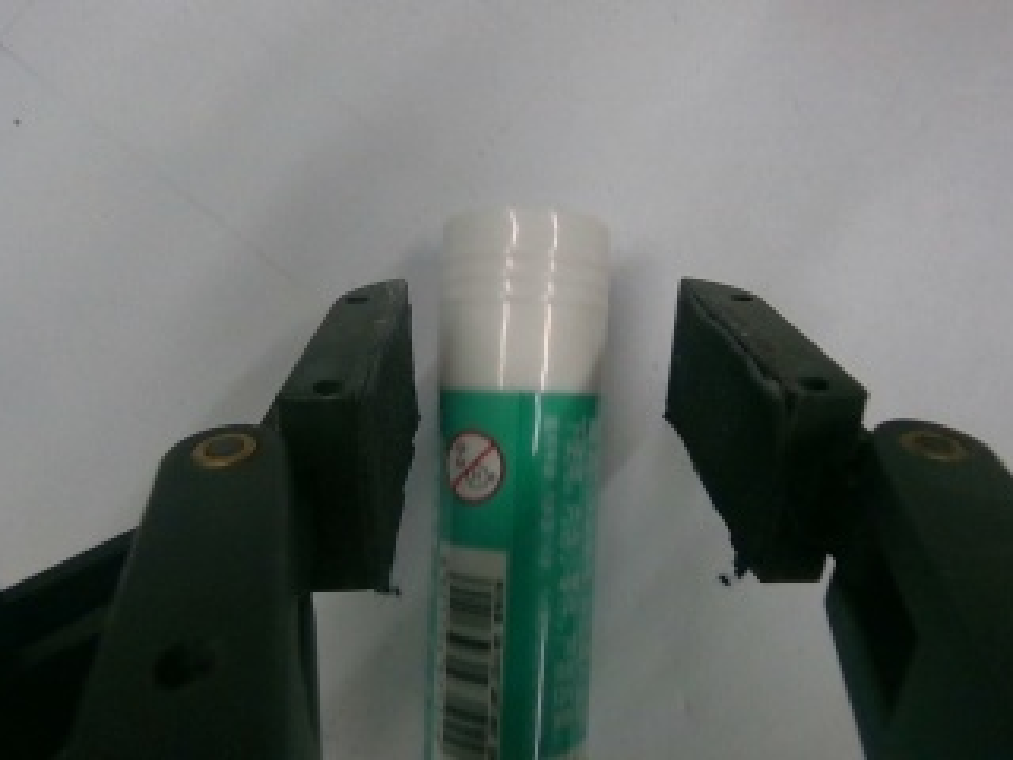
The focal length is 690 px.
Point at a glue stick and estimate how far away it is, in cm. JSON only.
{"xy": [527, 254], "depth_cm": 9.6}
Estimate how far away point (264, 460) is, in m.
0.073
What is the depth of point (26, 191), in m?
0.121
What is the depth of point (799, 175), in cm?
12.0
